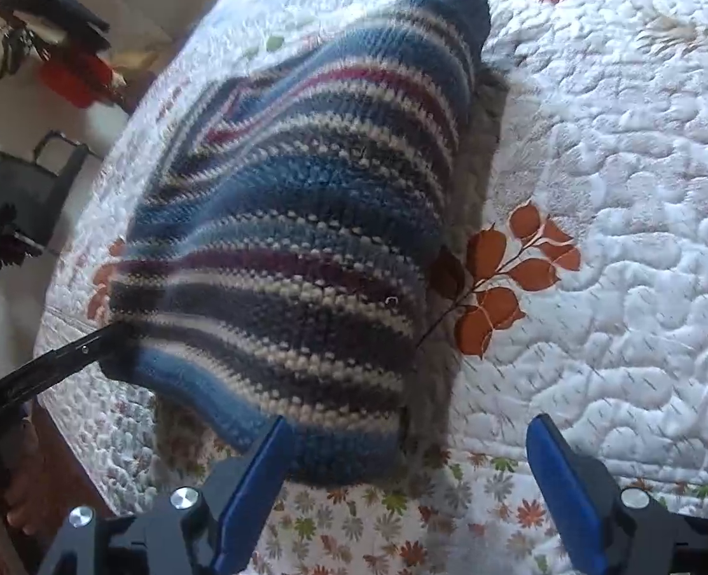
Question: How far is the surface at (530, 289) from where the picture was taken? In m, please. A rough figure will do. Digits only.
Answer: 0.17

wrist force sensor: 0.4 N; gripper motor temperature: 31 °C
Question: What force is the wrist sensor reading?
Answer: 0.4 N

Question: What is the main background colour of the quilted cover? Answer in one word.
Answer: White

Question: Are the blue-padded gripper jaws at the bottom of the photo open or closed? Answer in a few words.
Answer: They are open.

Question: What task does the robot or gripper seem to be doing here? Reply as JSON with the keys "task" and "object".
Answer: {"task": "handling or folding a knitted item on a bed", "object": "striped knitted item"}

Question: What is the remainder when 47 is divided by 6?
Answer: The remainder is 5.

